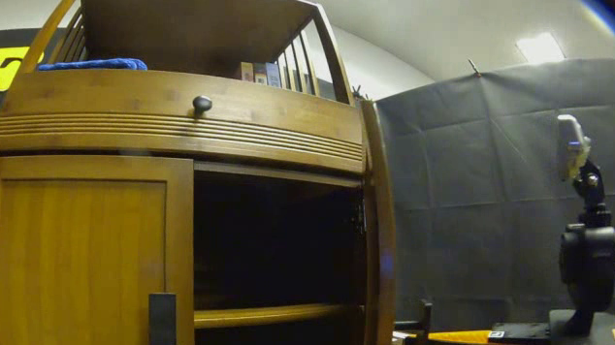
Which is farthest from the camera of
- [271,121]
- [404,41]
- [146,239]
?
[404,41]

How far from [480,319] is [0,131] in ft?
4.62

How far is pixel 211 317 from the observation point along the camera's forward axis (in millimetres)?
338

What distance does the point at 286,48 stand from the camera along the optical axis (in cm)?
90.0

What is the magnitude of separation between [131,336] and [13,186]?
0.846 ft

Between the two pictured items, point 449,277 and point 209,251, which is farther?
point 449,277

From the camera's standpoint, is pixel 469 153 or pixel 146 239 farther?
pixel 469 153

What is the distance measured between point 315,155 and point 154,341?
360 millimetres

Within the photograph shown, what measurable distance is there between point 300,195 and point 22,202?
47.9 centimetres

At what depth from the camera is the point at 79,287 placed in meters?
0.25

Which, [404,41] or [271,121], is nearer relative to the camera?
[271,121]

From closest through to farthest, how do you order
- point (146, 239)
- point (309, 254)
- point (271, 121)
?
point (146, 239)
point (271, 121)
point (309, 254)

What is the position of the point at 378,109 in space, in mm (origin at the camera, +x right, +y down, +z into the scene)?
(366, -369, 1513)

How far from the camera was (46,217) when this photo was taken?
0.845 feet

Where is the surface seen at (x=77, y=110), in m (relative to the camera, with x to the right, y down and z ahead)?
(-0.282, -0.111, 0.317)

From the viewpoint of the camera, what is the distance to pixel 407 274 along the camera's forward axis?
1171 mm

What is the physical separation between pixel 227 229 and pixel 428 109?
1100 millimetres

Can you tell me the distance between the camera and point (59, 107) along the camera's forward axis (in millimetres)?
306

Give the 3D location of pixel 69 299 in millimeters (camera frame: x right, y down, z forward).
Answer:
(-262, 152, 240)

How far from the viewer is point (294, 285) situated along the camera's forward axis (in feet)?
2.21

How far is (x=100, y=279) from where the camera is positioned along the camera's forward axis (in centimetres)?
27.0

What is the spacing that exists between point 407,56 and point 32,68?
2.75m

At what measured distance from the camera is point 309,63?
2.442ft
